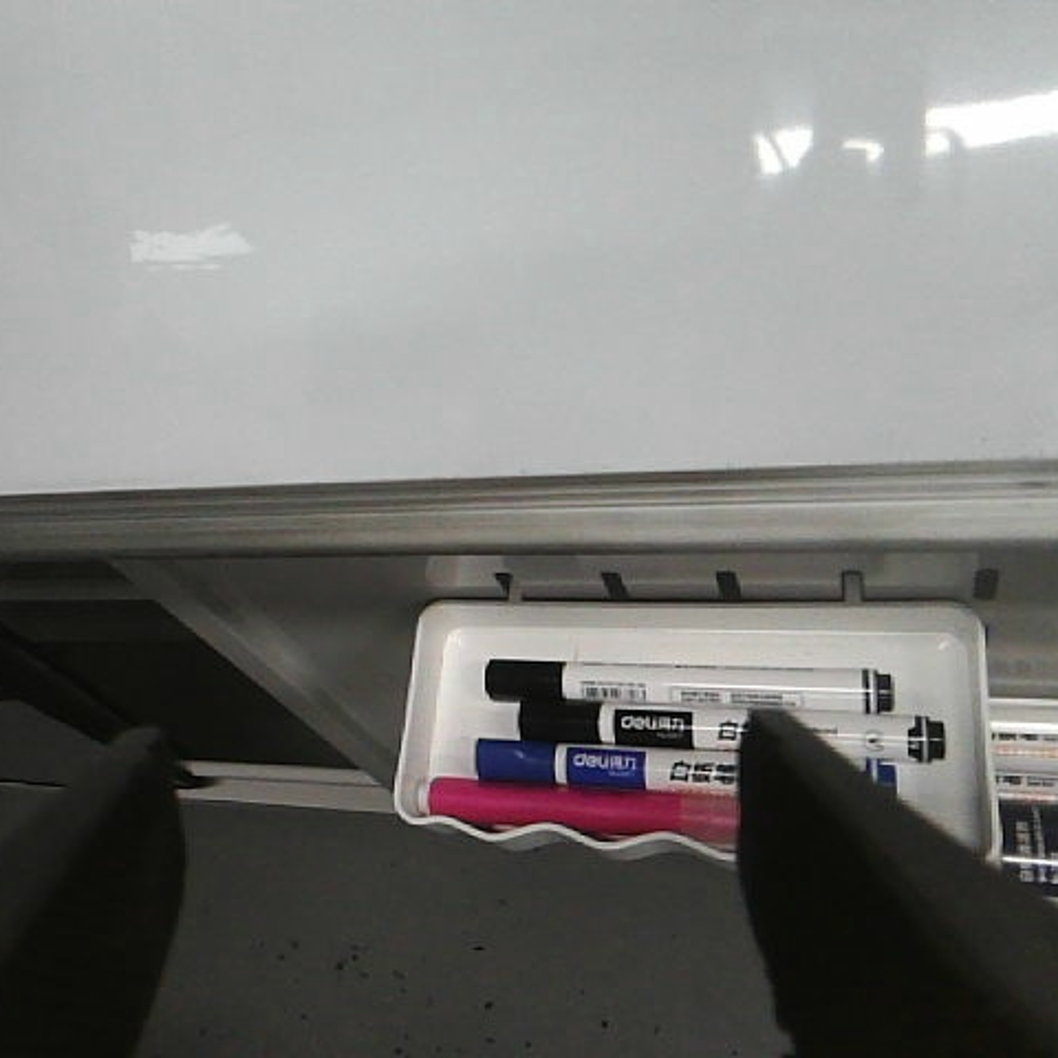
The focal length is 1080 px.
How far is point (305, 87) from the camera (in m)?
0.248
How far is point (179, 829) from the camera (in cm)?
11.0
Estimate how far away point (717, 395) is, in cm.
24.1
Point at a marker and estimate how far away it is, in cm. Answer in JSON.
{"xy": [563, 682], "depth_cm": 40.6}
